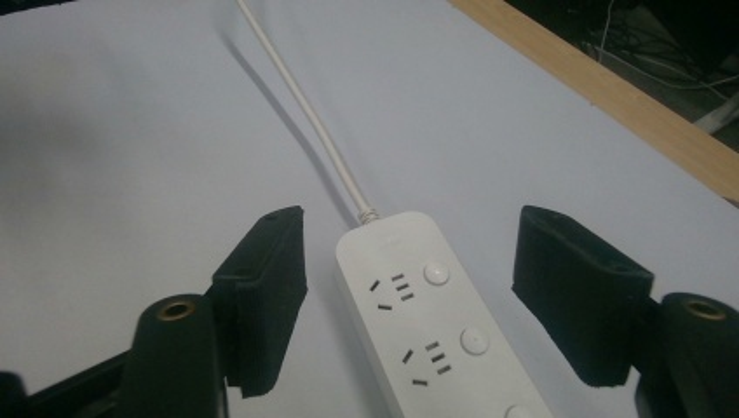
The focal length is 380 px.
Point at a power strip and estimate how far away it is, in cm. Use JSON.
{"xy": [450, 373], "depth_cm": 19.1}
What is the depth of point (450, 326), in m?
0.204
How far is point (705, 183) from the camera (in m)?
0.329
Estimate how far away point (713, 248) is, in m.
0.288
